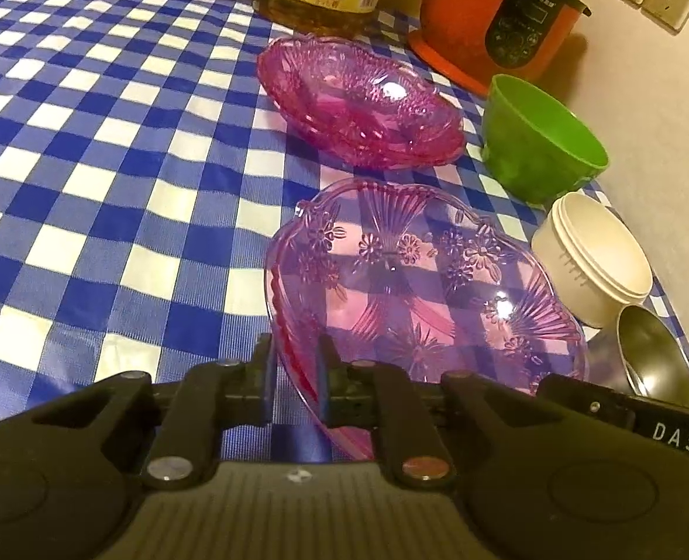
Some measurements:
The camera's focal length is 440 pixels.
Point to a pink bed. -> I don't see a pink bed.
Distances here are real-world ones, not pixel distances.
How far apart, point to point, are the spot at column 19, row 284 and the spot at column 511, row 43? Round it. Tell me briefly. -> Estimated: 22 inches.
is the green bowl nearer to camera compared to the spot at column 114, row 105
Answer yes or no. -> No
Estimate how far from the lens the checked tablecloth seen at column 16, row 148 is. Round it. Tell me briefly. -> Maybe 8 inches.
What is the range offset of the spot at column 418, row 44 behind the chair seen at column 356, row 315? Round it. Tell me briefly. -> I can't find the chair in this picture.
